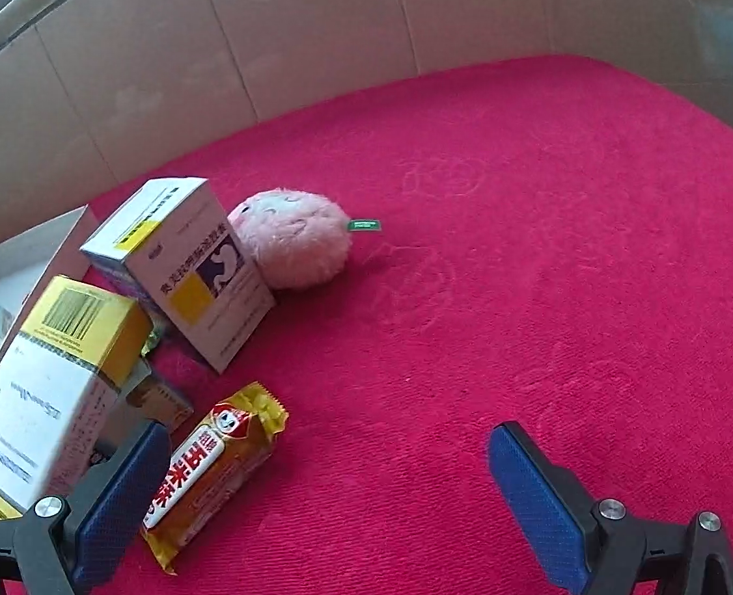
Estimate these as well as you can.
Which is the far one, the spot at pixel (x=290, y=212) or the spot at pixel (x=344, y=534)?
A) the spot at pixel (x=344, y=534)
B) the spot at pixel (x=290, y=212)
Answer: B)
What depth would a depth sensor at the camera report for the spot at pixel (x=629, y=372)?
A) 8.8 cm
B) 13.7 cm
C) 5.6 cm
Answer: B)
How far back from the lens is the spot at pixel (x=593, y=54)?
A) 42.7 cm
B) 21.7 cm
Answer: A)
Compare the spot at pixel (x=126, y=100) with the spot at pixel (x=452, y=482): which one is closer to the camera?
A) the spot at pixel (x=126, y=100)
B) the spot at pixel (x=452, y=482)
Answer: B)
Give me the depth of the spot at pixel (x=375, y=461).
A) 50.6 cm
B) 7.3 cm
C) 26.5 cm
D) 13.9 cm
Answer: D)
how far between the spot at pixel (x=344, y=534) and the spot at pixel (x=629, y=372)
A) 7.0 cm
B) 12.8 cm
C) 3.8 cm
Answer: B)
